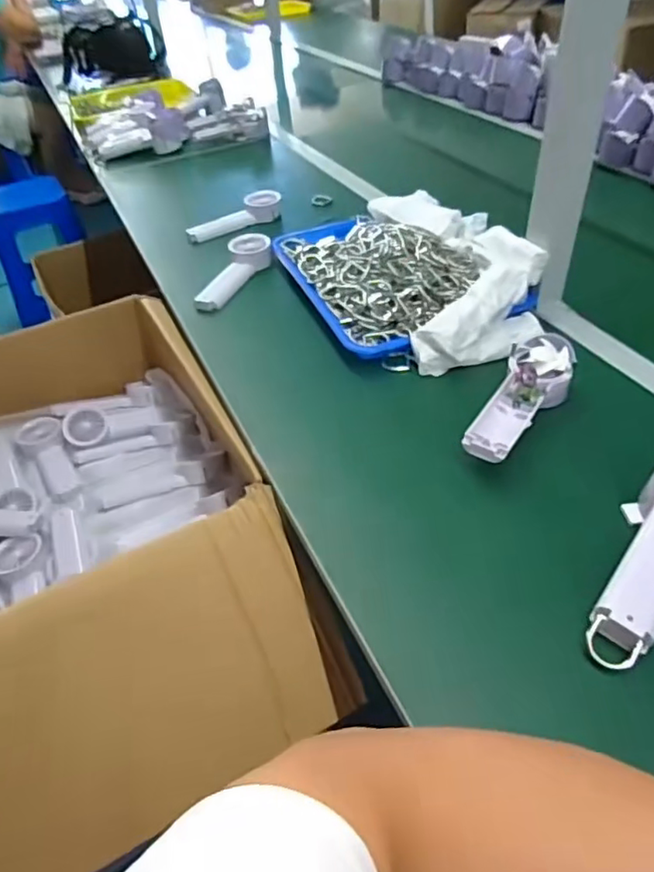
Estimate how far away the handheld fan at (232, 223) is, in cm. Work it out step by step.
Edges: (186, 230), (281, 202)
Physical size ≈ 16.8 cm
Apparent size = √((281 - 186)² + (230 - 202)²) = 99 px
Focal length ≈ 590 px
Depth = focal length · physical size / apparent size = 590 · 16.8 / 99 = 100.1 cm
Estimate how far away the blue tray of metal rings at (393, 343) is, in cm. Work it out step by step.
Edges: (275, 240), (536, 302)
Physical size ≈ 36.5 cm
Apparent size = √((536 - 275)² + (302 - 240)²) = 268 px
Depth = focal length · physical size / apparent size = 590 · 36.5 / 268 = 80.4 cm
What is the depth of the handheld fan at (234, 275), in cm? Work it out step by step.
Edges: (194, 305), (270, 238)
Physical size ≈ 14.4 cm
Apparent size = √((270 - 194)² + (305 - 238)²) = 101 px
Depth = focal length · physical size / apparent size = 590 · 14.4 / 101 = 84.1 cm
